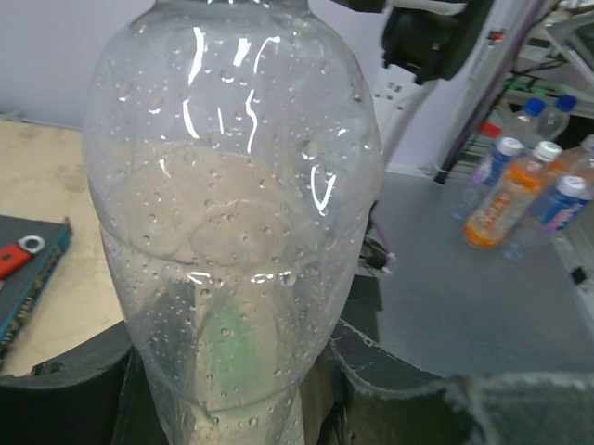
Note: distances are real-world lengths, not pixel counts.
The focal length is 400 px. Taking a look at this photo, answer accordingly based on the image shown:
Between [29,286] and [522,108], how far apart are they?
0.868m

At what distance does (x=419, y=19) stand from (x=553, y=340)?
0.560 metres

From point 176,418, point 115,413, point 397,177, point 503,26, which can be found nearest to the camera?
point 115,413

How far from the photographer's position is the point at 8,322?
483 mm

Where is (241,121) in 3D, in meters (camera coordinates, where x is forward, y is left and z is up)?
(0.071, 0.010, 0.018)

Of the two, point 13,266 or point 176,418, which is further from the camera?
point 13,266

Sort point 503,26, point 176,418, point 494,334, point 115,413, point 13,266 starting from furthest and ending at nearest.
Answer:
point 503,26 > point 494,334 > point 13,266 > point 176,418 > point 115,413

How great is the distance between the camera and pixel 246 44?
7.2cm

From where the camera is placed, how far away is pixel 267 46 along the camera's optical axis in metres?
0.073

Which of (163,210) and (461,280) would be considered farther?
(461,280)

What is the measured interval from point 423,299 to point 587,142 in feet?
1.326

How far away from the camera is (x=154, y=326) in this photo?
7.6 cm

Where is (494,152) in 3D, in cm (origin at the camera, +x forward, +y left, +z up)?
(76.1, -35.8, 12.8)

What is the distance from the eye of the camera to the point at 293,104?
0.074 m

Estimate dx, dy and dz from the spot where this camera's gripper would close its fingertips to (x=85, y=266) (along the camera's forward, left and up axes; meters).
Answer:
(0.455, 0.313, -0.045)

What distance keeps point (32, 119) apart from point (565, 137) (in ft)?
3.679

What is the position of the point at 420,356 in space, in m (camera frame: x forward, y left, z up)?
(0.616, -0.184, -0.201)

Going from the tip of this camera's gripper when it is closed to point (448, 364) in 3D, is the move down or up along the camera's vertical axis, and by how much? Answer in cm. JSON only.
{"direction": "down", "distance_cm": 18.8}

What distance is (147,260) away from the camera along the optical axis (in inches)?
2.85

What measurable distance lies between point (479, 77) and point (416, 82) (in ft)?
1.264

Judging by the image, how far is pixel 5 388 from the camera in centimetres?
3.8

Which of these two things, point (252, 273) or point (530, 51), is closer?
point (252, 273)

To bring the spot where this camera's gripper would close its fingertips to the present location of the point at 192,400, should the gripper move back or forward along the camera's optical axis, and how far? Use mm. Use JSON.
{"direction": "back", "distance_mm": 67}

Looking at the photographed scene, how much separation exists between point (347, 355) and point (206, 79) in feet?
0.196

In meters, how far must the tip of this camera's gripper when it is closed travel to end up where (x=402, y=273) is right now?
0.610

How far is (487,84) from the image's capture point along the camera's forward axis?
779mm

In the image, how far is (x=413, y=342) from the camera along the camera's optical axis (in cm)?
62.8
